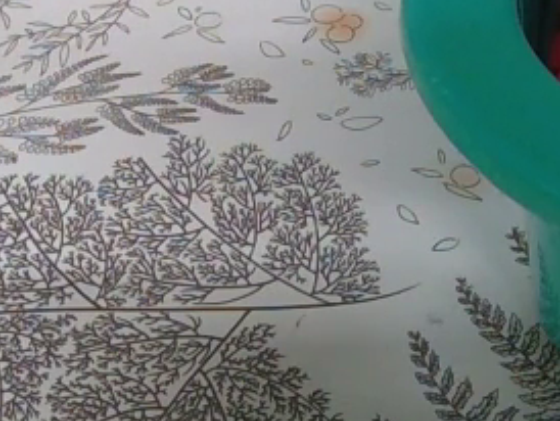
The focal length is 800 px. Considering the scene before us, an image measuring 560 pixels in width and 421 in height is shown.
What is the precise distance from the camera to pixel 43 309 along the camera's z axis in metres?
0.191

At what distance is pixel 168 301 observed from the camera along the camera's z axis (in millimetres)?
190

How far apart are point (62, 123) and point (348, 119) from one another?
0.080 m

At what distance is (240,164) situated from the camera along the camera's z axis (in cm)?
21.2

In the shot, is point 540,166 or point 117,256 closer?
point 540,166

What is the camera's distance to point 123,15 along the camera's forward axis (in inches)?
9.75

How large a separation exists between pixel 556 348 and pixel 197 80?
0.395ft

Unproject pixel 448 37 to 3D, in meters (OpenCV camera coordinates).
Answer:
(0.020, -0.020, 0.092)

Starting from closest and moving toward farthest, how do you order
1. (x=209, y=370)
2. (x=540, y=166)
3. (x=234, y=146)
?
(x=540, y=166) → (x=209, y=370) → (x=234, y=146)

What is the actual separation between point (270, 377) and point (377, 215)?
0.049 m

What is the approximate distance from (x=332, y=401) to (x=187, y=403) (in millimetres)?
31

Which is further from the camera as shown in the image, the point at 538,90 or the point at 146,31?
the point at 146,31

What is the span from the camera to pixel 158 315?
0.188 m

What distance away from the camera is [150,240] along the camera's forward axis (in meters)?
0.200

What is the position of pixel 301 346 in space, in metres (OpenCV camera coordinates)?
(0.005, 0.030, 0.182)

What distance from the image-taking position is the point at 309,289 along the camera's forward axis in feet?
0.622

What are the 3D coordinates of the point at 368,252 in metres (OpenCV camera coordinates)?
(0.021, 0.010, 0.195)

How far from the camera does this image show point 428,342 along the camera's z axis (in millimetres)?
181

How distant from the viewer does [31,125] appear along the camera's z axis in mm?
223

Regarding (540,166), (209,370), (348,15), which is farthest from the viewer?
(348,15)

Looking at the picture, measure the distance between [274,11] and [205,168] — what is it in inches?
2.52

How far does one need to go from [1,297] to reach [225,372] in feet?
0.190

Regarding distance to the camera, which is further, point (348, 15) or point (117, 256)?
point (348, 15)
